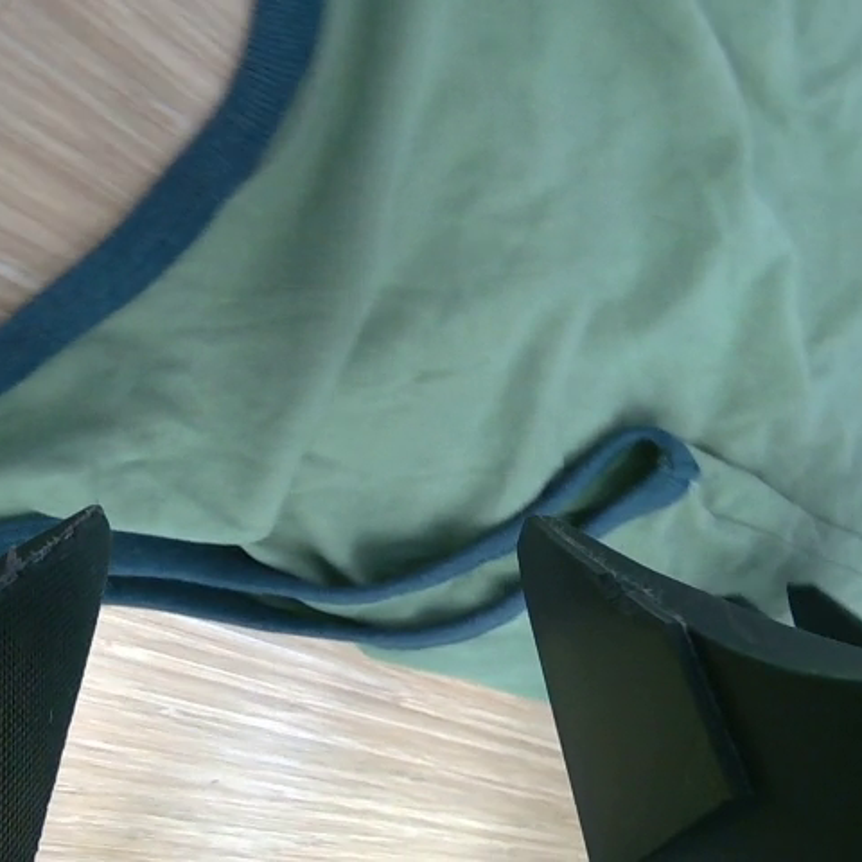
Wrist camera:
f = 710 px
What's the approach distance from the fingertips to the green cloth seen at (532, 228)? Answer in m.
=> The green cloth seen at (532, 228) is 0.095 m ahead.
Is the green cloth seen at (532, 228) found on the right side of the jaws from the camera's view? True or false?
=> True.
